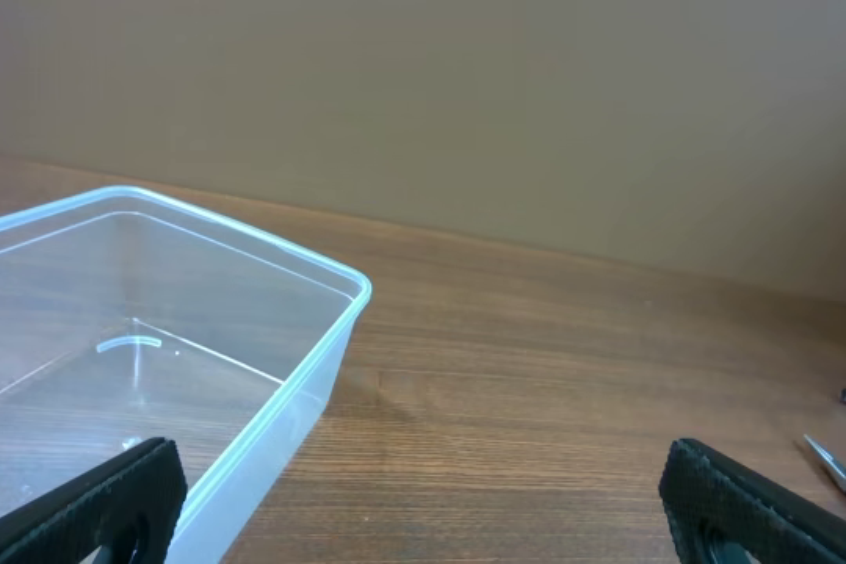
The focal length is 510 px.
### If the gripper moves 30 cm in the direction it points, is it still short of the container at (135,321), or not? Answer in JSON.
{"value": false}

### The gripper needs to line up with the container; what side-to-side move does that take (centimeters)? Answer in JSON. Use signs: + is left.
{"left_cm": 20.8}

